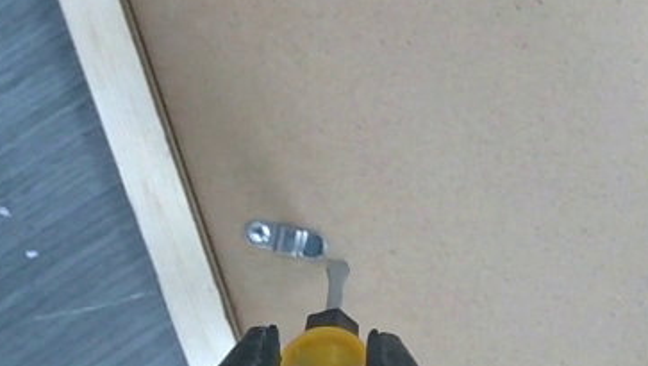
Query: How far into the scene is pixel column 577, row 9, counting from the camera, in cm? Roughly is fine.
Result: 21 cm
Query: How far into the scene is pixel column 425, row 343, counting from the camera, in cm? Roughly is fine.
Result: 23 cm
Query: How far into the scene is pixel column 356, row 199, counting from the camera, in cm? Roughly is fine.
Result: 22 cm
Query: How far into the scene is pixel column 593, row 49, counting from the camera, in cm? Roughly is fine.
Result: 21 cm
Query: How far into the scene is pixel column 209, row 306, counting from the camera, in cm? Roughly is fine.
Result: 21 cm
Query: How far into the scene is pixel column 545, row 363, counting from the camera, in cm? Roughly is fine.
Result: 23 cm
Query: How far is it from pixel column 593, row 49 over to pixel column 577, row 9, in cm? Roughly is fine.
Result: 1 cm
